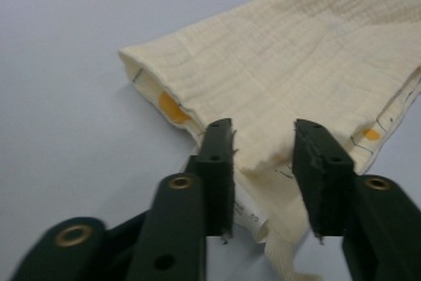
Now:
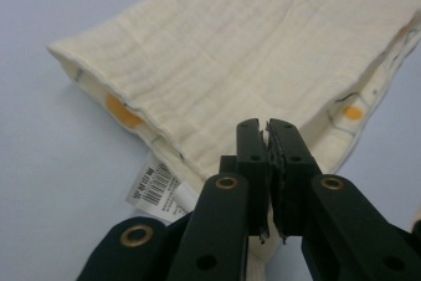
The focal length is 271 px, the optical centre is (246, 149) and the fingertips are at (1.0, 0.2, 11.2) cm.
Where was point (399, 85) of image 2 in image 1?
[413, 116]
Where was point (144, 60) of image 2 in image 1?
[196, 70]
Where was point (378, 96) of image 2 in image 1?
[394, 123]
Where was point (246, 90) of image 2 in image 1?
[280, 104]
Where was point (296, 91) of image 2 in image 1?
[323, 110]
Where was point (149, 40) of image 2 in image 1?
[201, 54]
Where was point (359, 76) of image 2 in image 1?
[378, 104]
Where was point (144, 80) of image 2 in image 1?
[195, 86]
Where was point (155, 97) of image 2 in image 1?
[204, 101]
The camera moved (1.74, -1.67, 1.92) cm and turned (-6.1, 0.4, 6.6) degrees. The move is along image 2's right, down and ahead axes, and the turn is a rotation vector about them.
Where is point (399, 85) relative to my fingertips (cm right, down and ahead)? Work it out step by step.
In image 1: (413, 116)
Lens distortion: small
Without the rotation = (413, 116) rotated by (6.1, -0.4, -6.6) degrees = (408, 67)
Disparity in y = 67 - 85 = -18 px
Pixels from centre = 67 - 149 = -82 px
Depth = (focal length * move down - pixels from centre * move ahead) / disparity = (271 * (-1.67) - (-82) * 1.92) / (-18) = (-452.57 - (-157.44)) / (-18) = -295.13 / (-18) = 16.4 cm
Right of the camera = (x - centre x) * depth / focal length = (399 - 246) * 16.4 / 271 = 9.3 cm
Down from the camera = (y - centre y) * depth / focal length = (85 - 149) * 16.4 / 271 = -3.9 cm
From the fingertips = (right, down, depth) - fingertips = (9.3, -3.9, 16.4) - (1.0, 0.2, 11.2) = (8.3, -4.1, 5.2) cm
Between the fingers? no
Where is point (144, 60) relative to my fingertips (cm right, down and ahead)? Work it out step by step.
In image 1: (196, 70)
Lens distortion: small
Without the rotation = (196, 70) rotated by (6.1, -0.4, -6.6) degrees = (181, 44)
Disparity in x = 181 - 144 = 37 px
Pixels from centre = 181 - 246 = -65 px
Depth = (focal length * move right - pixels from centre * move ahead) / disparity = (271 * 1.74 - (-65) * 1.92) / 37 = (471.54 - (-124.8)) / 37 = 596.34 / 37 = 16.1 cm
Right of the camera = (x - centre x) * depth / focal length = (144 - 246) * 16.1 / 271 = -6.1 cm
Down from the camera = (y - centre y) * depth / focal length = (60 - 149) * 16.1 / 271 = -5.3 cm
From the fingertips = (right, down, depth) - fingertips = (-6.1, -5.3, 16.1) - (1.0, 0.2, 11.2) = (-7.1, -5.5, 4.9) cm
Between the fingers? no
